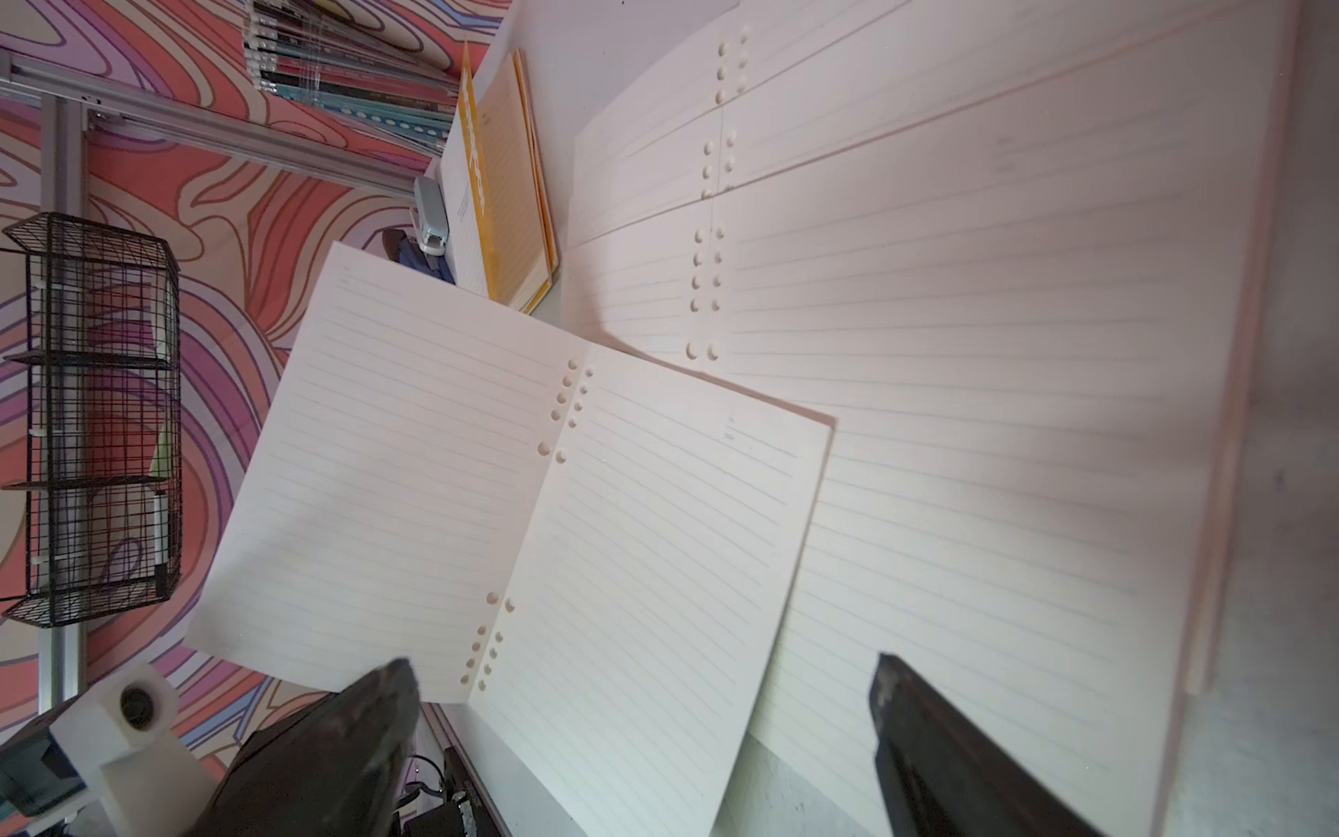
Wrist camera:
The notebook @ (518, 510) — how wide is it in reality? Measure in mm. Tell me briefly. -> Around 267 mm, I'd say.
what is distance of the notebook @ (518, 510) to the camera
Measure in mm. Tell me briefly. -> Approximately 289 mm.
